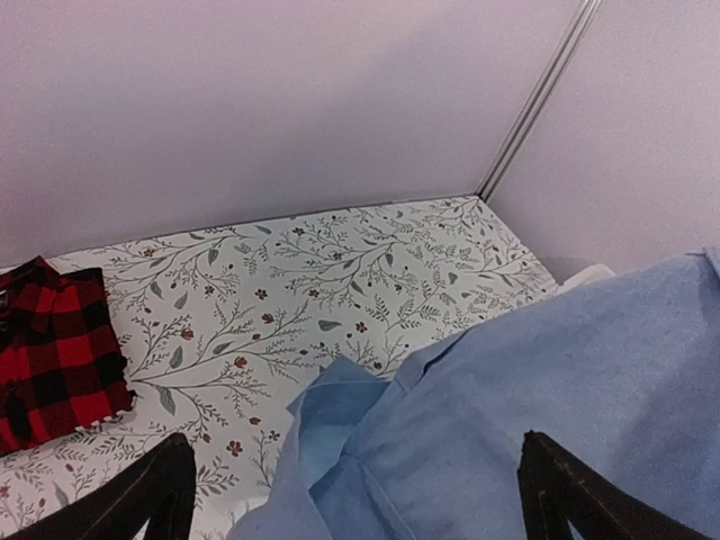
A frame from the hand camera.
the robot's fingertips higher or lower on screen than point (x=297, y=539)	higher
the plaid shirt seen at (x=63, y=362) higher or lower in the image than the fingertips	higher
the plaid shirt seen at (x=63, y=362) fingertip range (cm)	38
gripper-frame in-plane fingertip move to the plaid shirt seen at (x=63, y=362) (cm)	left by 31; down by 14
